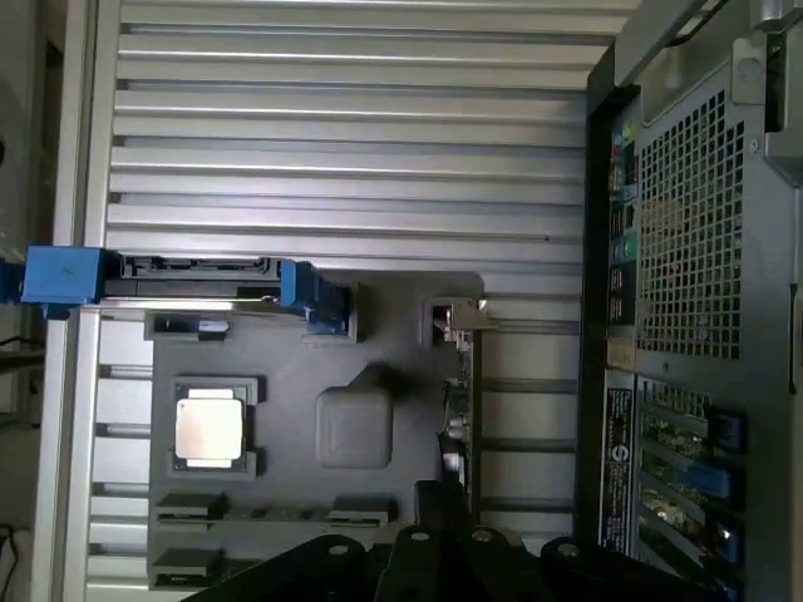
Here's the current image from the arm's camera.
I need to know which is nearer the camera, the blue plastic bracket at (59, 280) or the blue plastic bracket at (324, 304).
The blue plastic bracket at (59, 280)
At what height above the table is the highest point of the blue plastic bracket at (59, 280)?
0.165 m
